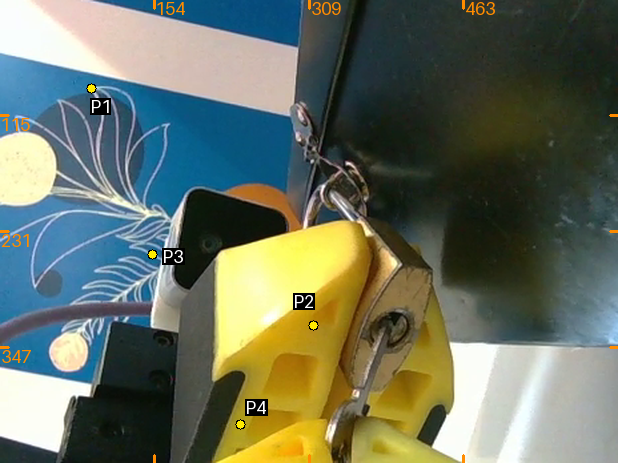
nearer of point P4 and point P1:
point P4
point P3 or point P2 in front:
point P2
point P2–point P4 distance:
1 inch
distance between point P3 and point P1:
10 inches
